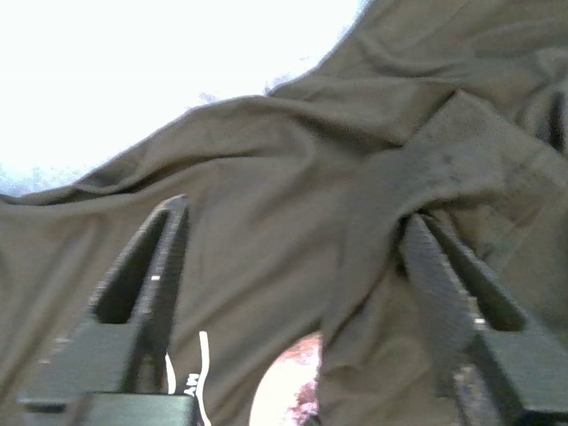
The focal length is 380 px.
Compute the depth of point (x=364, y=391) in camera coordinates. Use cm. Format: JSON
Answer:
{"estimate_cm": 20.9}
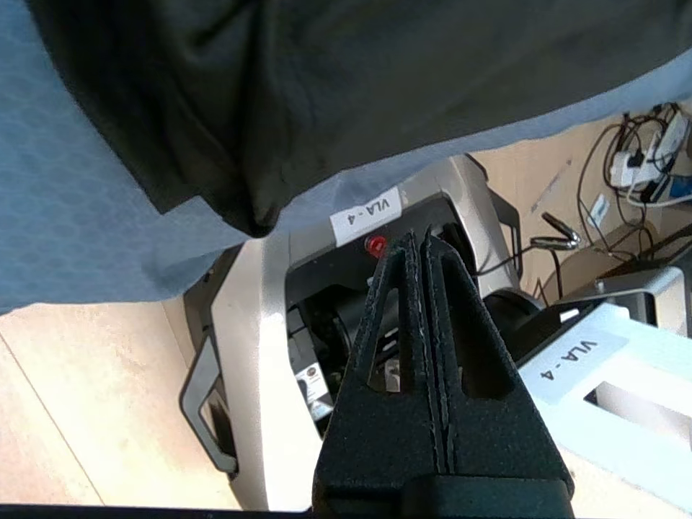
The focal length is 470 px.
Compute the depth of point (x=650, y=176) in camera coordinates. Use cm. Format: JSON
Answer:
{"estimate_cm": 128.5}
